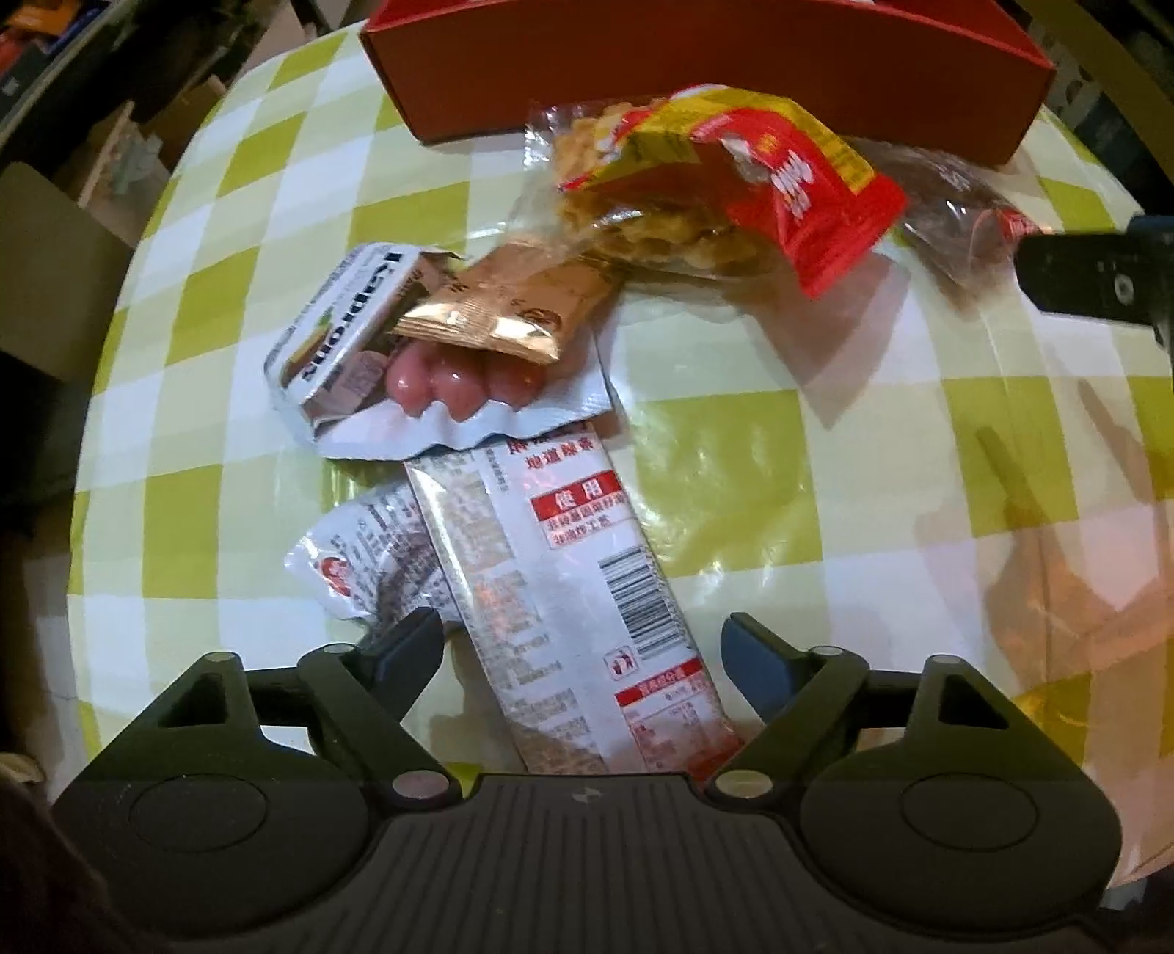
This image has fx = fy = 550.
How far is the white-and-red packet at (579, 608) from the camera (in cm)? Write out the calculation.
Actual size ≈ 5.6 cm
Edge pixels: (477, 653), (660, 574)
Size in pixels = √((660 − 477)² + (653 − 574)²) = 199 px
Distance from the camera = focal length × actual size / size in pixels = 550 × 5.6 / 199 = 15.5 cm
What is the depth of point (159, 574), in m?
0.18
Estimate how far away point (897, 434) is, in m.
0.16
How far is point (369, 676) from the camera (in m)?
0.10
